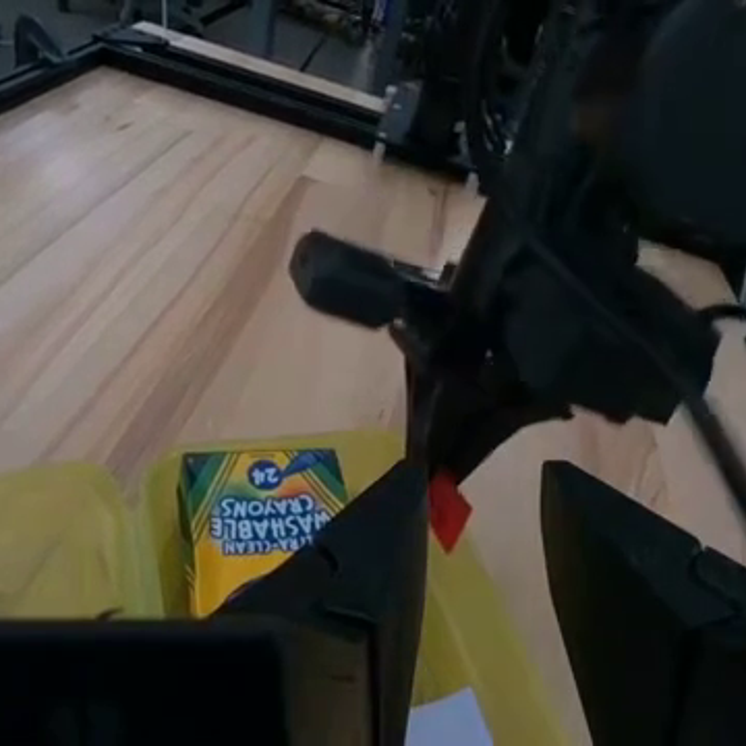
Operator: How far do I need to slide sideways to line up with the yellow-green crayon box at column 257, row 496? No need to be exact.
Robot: Left by 0.09 m
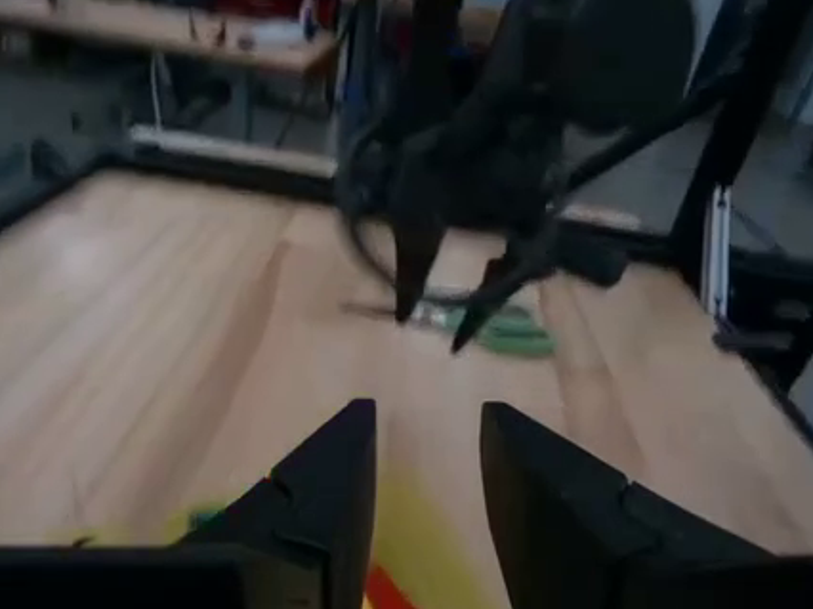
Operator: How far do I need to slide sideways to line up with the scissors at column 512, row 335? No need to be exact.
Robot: Right by 0.10 m
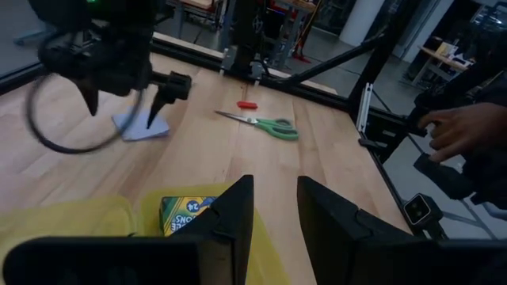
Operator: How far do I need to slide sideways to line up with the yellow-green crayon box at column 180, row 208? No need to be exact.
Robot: Left by 0.10 m
